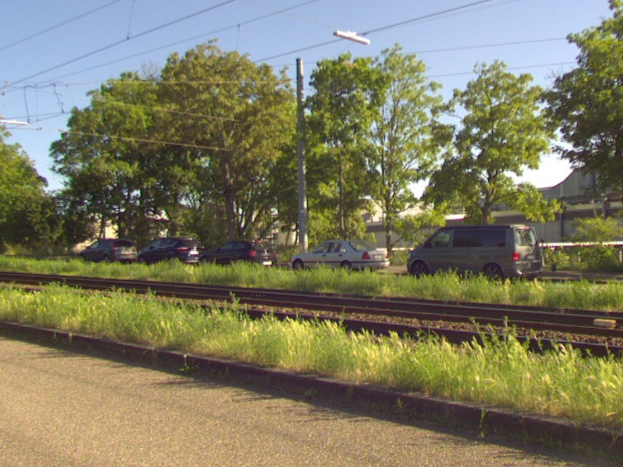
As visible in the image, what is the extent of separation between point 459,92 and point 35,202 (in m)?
45.5

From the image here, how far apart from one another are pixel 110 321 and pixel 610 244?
83.7 feet

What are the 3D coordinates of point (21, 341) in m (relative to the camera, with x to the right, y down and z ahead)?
(-4.14, 1.50, 9.92)

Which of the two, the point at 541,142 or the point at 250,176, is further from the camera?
the point at 250,176

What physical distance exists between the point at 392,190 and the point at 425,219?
2609 millimetres

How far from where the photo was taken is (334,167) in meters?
36.6

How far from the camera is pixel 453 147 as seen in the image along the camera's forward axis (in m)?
36.2

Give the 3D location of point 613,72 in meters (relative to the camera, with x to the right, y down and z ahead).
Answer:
(11.18, -5.78, 24.18)

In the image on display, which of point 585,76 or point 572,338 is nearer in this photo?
point 572,338

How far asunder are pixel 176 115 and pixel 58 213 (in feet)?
105

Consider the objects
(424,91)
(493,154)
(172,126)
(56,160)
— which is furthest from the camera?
(56,160)

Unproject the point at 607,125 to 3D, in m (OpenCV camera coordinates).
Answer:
(10.15, -3.58, 22.48)

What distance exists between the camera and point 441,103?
3847 cm

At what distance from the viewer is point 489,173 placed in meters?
30.6

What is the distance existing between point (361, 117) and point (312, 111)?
2.67 m

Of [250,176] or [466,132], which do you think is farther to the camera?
[250,176]

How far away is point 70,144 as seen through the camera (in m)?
45.9

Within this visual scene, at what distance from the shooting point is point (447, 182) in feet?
105

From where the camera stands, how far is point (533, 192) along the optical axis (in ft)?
108

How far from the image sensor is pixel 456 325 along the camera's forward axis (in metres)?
10.3

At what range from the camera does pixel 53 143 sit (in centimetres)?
4679

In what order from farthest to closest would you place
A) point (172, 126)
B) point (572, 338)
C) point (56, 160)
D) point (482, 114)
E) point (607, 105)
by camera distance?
1. point (56, 160)
2. point (172, 126)
3. point (482, 114)
4. point (607, 105)
5. point (572, 338)

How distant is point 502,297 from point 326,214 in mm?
36593
